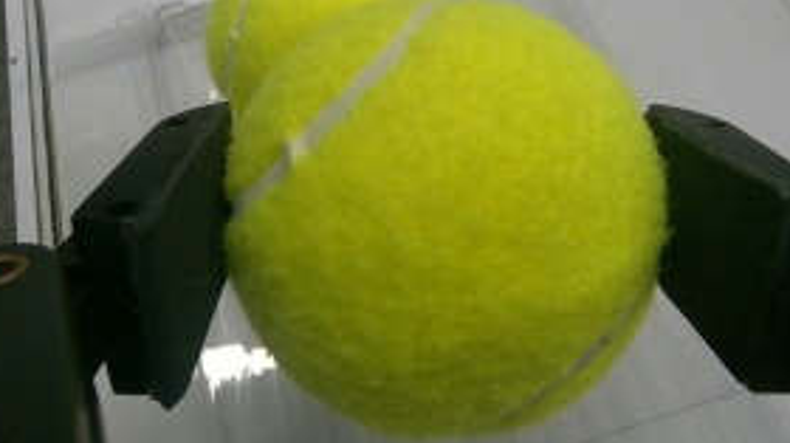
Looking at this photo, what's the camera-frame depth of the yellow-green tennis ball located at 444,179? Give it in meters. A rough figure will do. 0.08
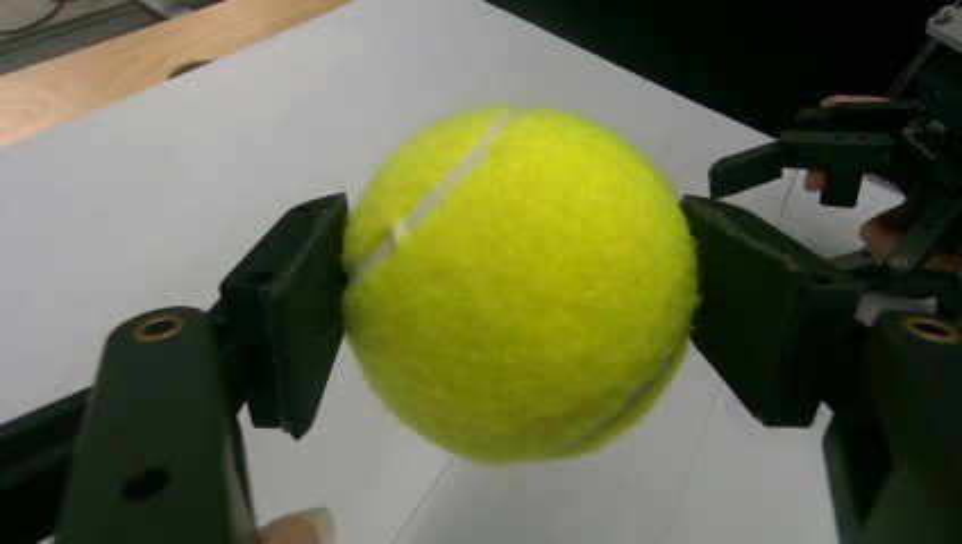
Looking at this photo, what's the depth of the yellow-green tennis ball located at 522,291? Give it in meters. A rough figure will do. 0.08
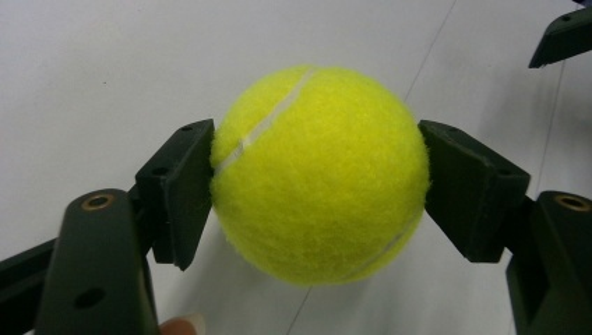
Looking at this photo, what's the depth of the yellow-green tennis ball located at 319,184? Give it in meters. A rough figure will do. 0.08
